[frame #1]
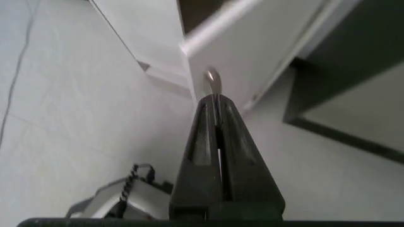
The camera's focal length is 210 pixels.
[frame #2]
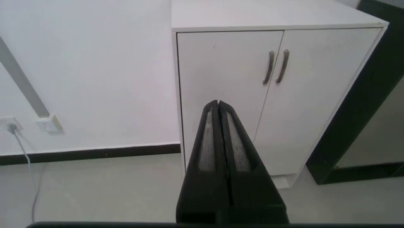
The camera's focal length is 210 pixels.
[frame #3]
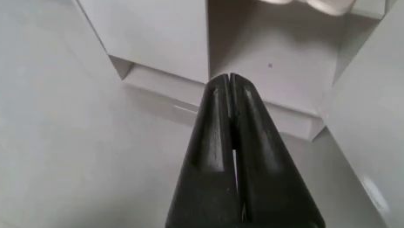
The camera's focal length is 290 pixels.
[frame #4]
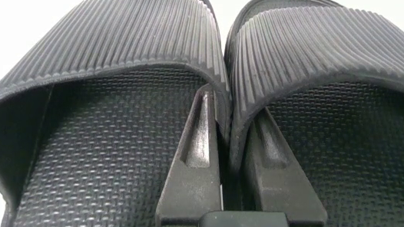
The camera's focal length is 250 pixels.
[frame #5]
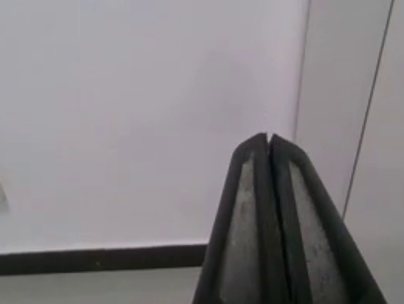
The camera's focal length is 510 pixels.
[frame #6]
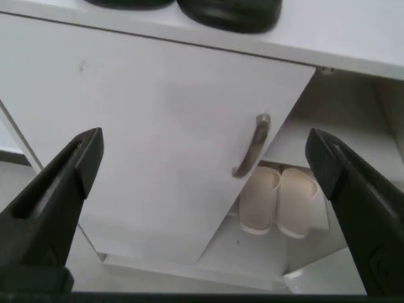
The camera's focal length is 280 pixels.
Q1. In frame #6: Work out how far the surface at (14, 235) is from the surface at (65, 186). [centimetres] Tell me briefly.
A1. Looks like 2.3 cm.

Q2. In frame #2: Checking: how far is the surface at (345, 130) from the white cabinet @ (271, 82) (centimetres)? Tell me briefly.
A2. Approximately 48.1 cm.

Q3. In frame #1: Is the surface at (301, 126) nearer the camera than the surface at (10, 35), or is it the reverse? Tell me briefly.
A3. Going with the surface at (301, 126).

